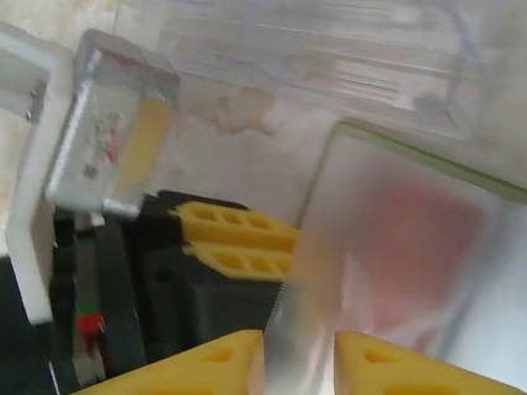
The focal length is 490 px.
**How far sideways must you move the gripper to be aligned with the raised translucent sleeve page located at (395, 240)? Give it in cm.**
Right: 3.8 centimeters.

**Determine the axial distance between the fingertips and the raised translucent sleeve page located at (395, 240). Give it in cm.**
~9.0 centimeters.

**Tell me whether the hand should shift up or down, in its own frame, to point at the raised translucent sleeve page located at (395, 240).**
Down.

